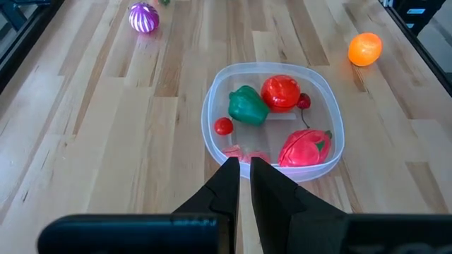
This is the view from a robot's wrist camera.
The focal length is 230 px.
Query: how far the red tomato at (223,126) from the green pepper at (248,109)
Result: 4 cm
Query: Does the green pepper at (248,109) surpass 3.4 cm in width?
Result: Yes
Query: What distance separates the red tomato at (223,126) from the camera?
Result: 32 cm
